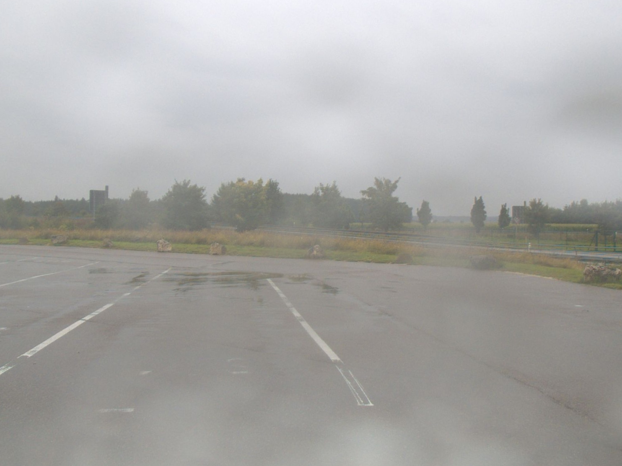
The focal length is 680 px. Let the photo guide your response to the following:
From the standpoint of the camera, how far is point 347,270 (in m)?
24.7

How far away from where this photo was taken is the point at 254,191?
71.5 m

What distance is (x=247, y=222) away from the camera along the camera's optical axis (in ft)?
235

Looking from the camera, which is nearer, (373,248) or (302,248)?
(373,248)

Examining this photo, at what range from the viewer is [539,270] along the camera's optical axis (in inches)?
883

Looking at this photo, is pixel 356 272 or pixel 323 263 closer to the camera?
pixel 356 272

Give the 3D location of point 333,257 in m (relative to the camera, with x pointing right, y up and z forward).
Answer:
(1.07, -1.09, 31.63)

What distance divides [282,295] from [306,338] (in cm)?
600

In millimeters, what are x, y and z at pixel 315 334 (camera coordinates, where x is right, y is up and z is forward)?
(67, -1402, 9783)

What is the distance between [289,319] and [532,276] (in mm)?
11303

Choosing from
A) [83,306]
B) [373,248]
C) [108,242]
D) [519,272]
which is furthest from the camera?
[108,242]

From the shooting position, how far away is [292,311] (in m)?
12.6

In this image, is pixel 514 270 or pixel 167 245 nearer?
pixel 514 270

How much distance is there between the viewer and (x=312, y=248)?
3225 cm

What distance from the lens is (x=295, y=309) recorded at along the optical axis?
12993mm

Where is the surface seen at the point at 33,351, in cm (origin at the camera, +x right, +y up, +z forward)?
(-338, -138, 820)

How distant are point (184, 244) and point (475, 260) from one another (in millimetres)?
20755

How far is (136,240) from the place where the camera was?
44682 millimetres

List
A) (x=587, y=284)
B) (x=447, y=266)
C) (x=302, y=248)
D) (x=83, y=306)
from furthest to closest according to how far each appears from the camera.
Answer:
(x=302, y=248), (x=447, y=266), (x=587, y=284), (x=83, y=306)

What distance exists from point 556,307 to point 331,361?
700 centimetres

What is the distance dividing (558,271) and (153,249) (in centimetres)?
2486

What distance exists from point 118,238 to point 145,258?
46.6 ft

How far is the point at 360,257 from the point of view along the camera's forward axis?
1213 inches
